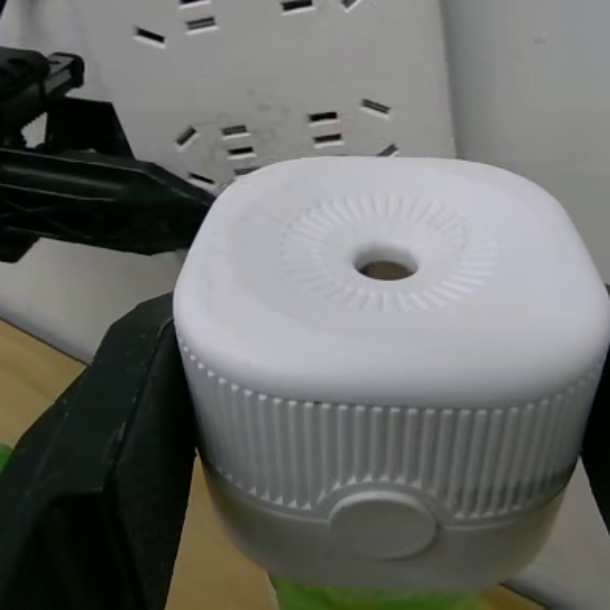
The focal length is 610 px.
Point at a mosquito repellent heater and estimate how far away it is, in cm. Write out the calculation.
Location: (386, 348)
Edge pixels: (184, 368), (599, 379)
Size in the image = sqrt((599 - 184)**2 + (379 - 368)**2) = 415 px
Physical size ~ 4.9 cm
Distance from the camera = focal length * physical size / size in the image = 610 * 4.9 / 415 = 7.2 cm
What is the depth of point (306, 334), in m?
0.068
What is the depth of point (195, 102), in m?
0.158
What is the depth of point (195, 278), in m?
0.077
